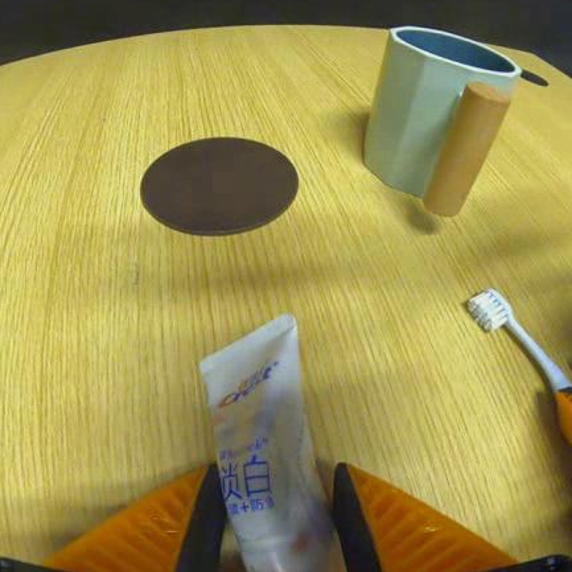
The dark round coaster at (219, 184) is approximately 8.3 centimeters in width.
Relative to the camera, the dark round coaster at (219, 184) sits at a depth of 21.3 centimeters.
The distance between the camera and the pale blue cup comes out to 14.8 centimeters.
